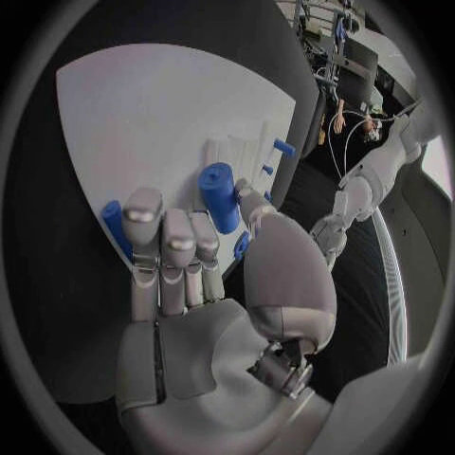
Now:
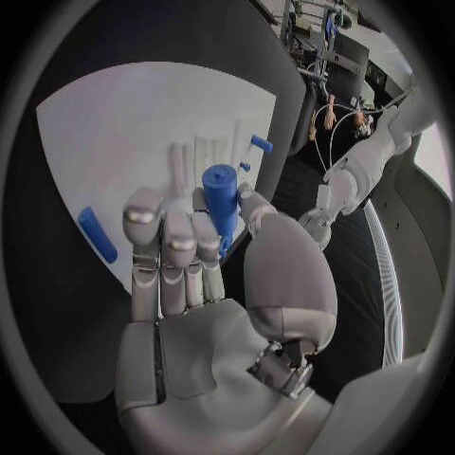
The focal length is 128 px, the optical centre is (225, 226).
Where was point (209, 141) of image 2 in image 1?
[242, 142]
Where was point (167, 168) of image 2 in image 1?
[200, 166]
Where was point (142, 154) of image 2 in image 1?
[177, 148]
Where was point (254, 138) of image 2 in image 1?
[277, 141]
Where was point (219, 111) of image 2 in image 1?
[250, 112]
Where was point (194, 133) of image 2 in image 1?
[228, 131]
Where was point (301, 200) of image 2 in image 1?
[309, 204]
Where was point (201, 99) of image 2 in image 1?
[236, 97]
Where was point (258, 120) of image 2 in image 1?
[280, 124]
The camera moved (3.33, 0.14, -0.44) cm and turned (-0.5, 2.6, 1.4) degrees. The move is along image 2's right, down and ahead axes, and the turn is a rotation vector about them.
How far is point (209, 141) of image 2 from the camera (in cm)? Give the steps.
Same point in image 1: (242, 142)
Lens distortion: too large to triangulate
Depth by eye: about 16.4 cm
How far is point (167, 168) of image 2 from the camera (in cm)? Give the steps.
Same point in image 1: (200, 166)
Lens distortion: too large to triangulate
Depth by eye: about 13.3 cm
